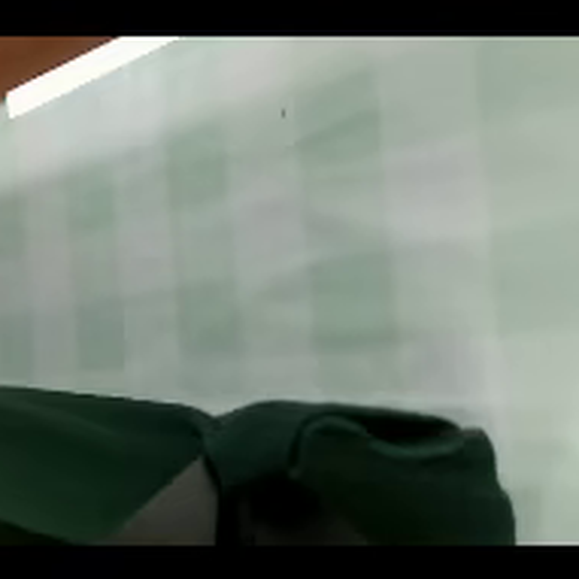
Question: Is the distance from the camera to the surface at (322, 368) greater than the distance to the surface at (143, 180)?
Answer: no

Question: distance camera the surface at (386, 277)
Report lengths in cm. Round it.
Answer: 30 centimeters

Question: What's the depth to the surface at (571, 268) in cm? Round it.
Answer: 26 centimeters

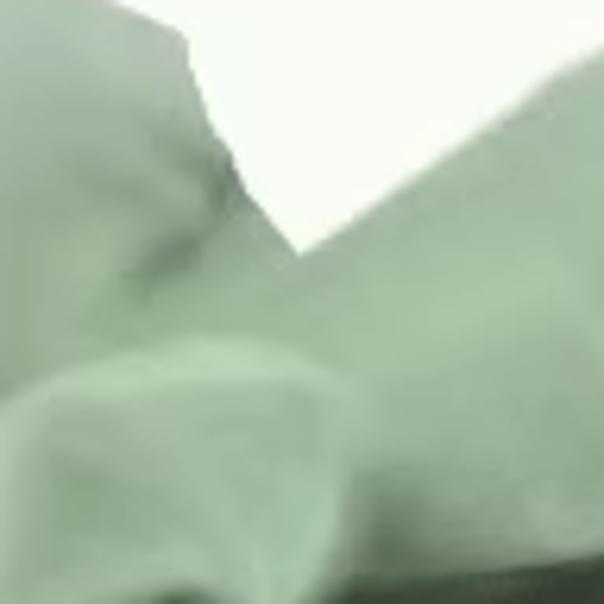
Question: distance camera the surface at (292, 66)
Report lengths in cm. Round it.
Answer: 36 centimeters

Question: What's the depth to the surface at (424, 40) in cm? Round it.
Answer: 34 centimeters

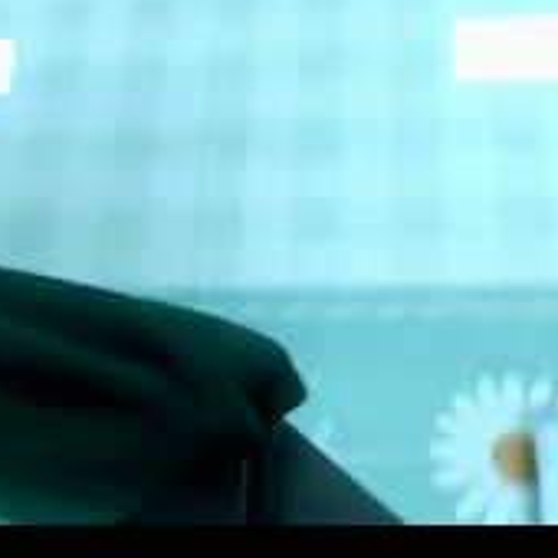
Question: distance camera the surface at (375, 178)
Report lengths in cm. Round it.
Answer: 60 centimeters

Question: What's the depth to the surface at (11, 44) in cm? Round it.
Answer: 68 centimeters

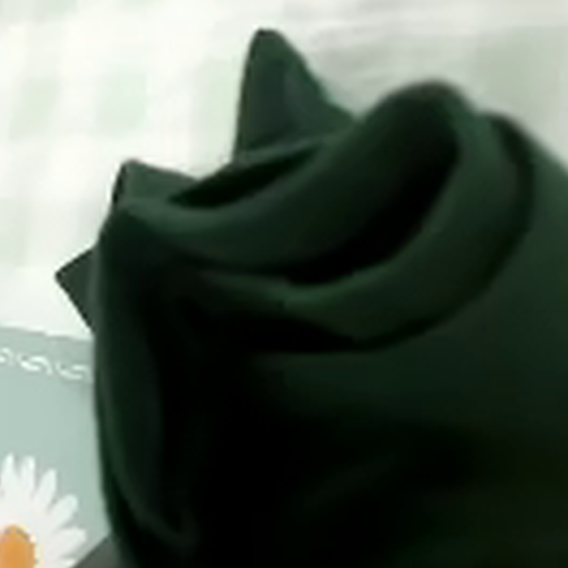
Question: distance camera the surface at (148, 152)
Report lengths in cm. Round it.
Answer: 54 centimeters

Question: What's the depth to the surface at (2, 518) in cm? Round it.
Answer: 57 centimeters

